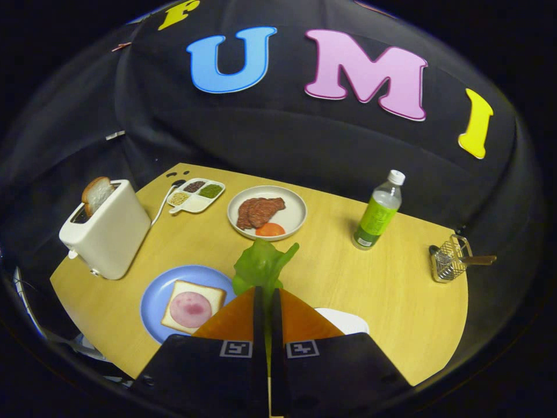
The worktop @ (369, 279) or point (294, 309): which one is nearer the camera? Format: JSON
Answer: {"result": "point (294, 309)"}
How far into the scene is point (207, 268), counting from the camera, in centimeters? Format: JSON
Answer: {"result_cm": 32.5}
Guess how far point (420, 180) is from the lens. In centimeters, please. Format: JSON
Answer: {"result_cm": 51.2}
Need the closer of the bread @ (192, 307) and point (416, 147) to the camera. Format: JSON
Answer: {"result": "bread @ (192, 307)"}
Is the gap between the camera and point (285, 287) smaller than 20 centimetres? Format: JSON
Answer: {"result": false}
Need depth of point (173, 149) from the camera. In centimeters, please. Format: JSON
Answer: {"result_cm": 77.4}
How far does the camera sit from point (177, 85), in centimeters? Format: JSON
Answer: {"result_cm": 51.6}
